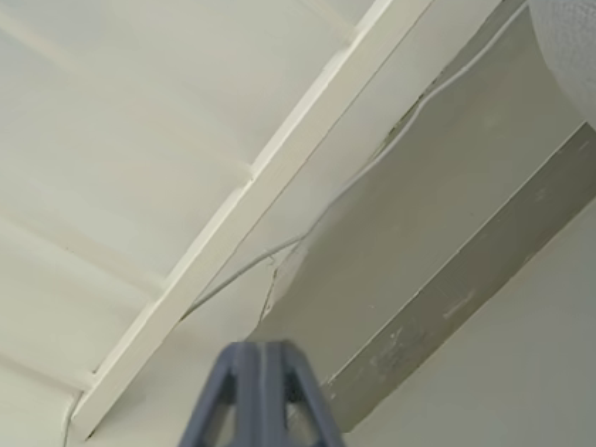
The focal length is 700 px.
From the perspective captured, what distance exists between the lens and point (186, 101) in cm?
88.8

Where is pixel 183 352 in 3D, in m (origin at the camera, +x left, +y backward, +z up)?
(0.175, -1.049, -0.199)

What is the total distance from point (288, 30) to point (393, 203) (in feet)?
0.79

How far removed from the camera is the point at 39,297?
945mm

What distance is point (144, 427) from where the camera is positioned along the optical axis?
0.99 metres

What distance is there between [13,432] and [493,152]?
70.0 cm

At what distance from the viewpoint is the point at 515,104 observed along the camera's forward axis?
0.78 meters

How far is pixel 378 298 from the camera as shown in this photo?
0.80m

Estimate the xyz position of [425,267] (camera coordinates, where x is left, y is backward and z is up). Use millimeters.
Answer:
(-134, -753, -48)

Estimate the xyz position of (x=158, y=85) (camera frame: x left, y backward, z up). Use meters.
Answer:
(0.173, -0.872, 0.168)

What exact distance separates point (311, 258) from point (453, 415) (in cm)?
35.0

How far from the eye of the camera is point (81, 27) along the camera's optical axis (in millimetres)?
824

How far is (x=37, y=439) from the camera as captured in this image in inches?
35.72

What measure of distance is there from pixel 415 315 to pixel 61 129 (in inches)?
20.21

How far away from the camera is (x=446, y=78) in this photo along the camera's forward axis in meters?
0.94

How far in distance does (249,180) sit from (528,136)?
295 mm

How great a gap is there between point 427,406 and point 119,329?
47.9cm

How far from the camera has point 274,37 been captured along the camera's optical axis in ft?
2.81
